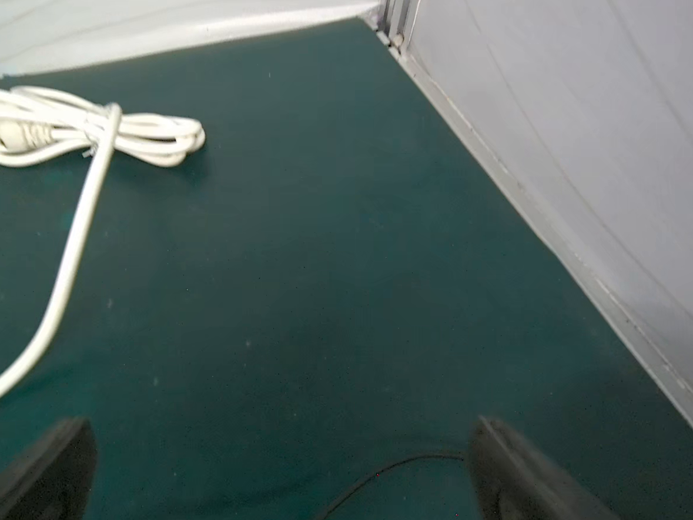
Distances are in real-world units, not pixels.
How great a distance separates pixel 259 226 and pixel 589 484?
21.4 centimetres

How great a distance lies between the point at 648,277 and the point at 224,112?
327mm

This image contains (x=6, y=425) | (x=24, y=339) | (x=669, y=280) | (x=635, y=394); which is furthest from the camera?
(x=669, y=280)

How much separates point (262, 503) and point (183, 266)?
13.1 centimetres

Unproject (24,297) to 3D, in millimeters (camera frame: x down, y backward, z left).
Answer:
(23, -211, 196)

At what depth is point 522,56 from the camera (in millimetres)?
342

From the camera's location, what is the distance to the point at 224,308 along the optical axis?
0.766ft

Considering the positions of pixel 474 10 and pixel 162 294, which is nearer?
pixel 162 294

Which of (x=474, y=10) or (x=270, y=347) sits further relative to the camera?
(x=474, y=10)

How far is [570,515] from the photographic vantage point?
0.077 meters

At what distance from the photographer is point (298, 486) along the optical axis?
19.7 cm

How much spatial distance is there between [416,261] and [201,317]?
0.143m

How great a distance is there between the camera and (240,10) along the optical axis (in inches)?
14.50

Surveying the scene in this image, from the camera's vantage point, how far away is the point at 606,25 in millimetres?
281

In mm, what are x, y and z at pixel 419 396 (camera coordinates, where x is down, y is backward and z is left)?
(67, -232, -36)

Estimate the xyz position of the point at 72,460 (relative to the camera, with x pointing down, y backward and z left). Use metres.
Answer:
(0.043, -0.083, 0.062)

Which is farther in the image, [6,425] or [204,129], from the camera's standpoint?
[204,129]

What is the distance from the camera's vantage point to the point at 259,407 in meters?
0.210

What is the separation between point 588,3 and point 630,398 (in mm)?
230

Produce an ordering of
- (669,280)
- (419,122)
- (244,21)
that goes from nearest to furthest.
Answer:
(669,280), (419,122), (244,21)

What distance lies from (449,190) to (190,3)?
28.9cm

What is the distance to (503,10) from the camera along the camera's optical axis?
0.344 metres

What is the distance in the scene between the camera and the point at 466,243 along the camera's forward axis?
0.292 metres
